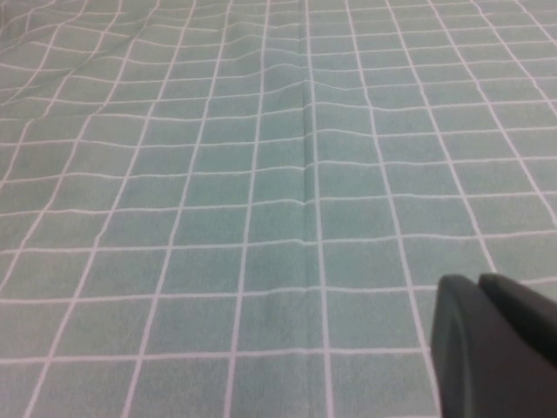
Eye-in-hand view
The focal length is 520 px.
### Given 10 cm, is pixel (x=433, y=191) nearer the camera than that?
No.

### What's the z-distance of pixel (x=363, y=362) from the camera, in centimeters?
About 25 cm.

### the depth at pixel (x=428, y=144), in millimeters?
About 390 mm.

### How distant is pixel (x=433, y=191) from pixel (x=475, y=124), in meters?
About 0.09 m.

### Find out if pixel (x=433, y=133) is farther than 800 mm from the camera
No.

